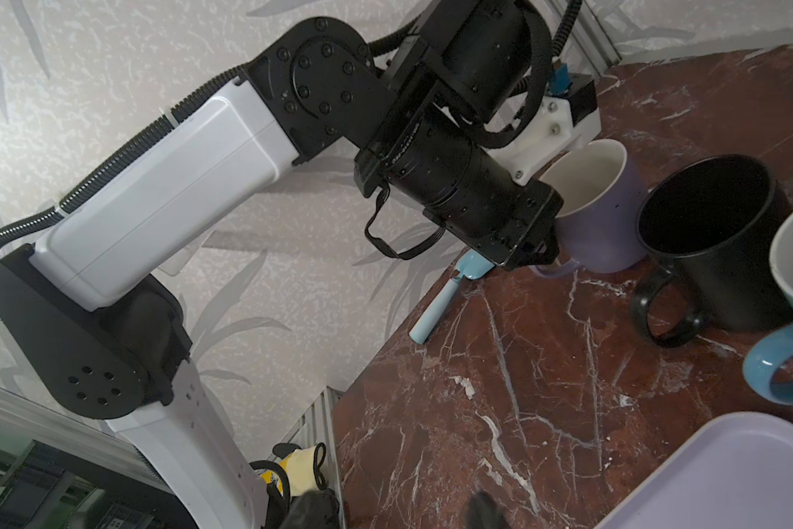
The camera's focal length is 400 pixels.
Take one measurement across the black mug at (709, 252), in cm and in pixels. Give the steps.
Physical size ≈ 11.6 cm
Opposite edges: (704, 159), (714, 325)
Apparent size = √((714 - 704)² + (325 - 159)²) = 166 px
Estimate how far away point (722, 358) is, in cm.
30.2
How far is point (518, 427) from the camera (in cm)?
40.4
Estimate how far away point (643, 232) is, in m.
0.30
